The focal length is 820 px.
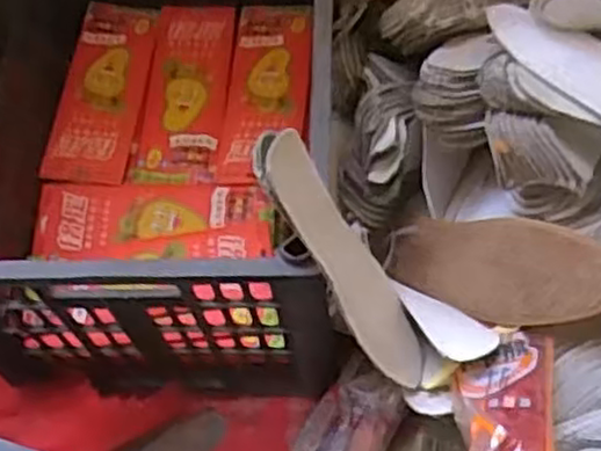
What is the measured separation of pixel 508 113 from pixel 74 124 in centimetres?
47.4

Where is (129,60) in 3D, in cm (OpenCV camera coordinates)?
(-19.5, -18.8, 93.8)

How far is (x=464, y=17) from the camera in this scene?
0.738 meters

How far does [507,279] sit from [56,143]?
19.88 inches

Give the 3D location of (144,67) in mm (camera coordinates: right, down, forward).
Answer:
(-177, -179, 933)

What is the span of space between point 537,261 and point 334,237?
0.155 meters

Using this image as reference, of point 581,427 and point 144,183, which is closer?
point 581,427

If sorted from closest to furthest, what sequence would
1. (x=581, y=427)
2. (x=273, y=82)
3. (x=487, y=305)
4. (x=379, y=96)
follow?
(x=581, y=427)
(x=487, y=305)
(x=379, y=96)
(x=273, y=82)

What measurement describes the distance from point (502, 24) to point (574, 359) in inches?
10.50

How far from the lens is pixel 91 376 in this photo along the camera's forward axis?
2.617 ft

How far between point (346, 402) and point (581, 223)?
0.250m

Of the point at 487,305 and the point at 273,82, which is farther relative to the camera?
the point at 273,82

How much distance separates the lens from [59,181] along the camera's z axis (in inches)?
33.84

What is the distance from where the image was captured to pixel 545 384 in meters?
0.578

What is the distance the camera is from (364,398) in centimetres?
71.6

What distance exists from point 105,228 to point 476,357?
0.417 m

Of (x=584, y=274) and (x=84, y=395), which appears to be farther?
(x=84, y=395)

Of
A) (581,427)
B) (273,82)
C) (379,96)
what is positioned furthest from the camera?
(273,82)

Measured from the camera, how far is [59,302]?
2.174 ft

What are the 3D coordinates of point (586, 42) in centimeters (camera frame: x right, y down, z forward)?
(22.4, -14.4, 65.7)

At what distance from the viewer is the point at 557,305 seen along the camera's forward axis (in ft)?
1.968

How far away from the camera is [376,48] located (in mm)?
777

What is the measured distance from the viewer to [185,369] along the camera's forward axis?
793 mm
